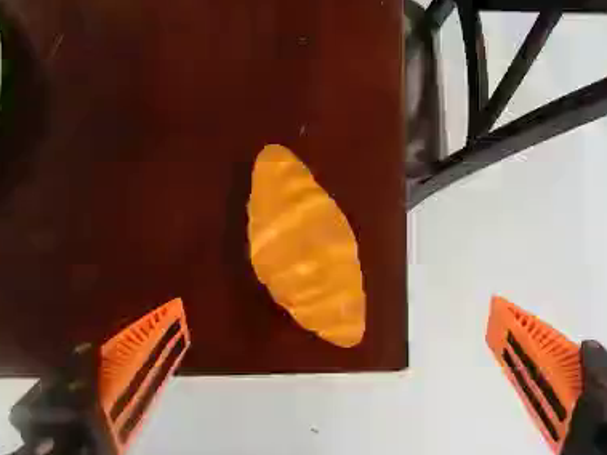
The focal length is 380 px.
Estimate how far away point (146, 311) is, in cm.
24.7
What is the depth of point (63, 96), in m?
0.26
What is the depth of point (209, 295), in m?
0.26
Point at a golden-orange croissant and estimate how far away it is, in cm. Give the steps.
Location: (301, 241)
Endpoints: (285, 150), (318, 333)
Size in the image = √((318 - 285)² + (333 - 150)²) = 186 px
Real size ≈ 12.0 cm
Depth = focal length × real size / size in the image = 380 × 12.0 / 186 = 24.5 cm
